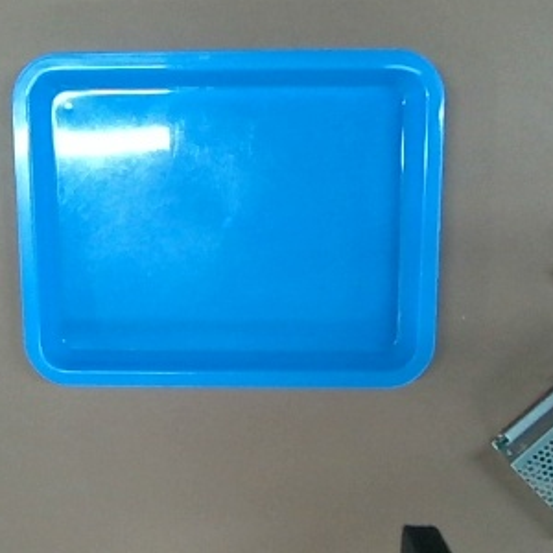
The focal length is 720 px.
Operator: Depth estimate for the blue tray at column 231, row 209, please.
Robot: 58.8cm
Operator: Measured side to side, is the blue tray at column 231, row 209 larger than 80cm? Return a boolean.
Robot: false
